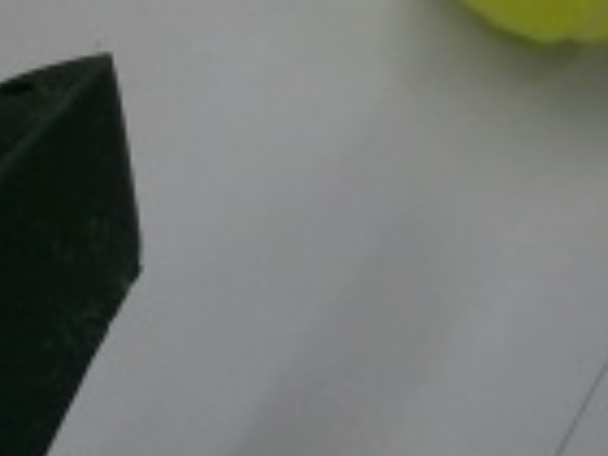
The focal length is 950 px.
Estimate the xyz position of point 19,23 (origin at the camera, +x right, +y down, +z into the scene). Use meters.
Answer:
(-0.057, -0.042, 0.203)

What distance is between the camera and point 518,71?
211mm

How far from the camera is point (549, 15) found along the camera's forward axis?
0.18m

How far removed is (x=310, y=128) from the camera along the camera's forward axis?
197 millimetres

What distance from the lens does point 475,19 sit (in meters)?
0.22

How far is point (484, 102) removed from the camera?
206 millimetres

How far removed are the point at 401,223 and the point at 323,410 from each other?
1.64 inches

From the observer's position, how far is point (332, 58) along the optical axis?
207 mm

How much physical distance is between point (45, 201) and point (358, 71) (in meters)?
0.13

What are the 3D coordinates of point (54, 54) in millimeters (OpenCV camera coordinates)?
(-50, -36, 200)

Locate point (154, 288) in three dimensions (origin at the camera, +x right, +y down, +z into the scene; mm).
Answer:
(-26, 11, 176)

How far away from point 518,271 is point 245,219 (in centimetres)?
5.5

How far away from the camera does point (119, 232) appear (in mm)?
102

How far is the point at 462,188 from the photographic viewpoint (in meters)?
0.19

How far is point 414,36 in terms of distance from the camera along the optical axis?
0.21 meters

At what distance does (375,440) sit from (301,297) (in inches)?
1.18
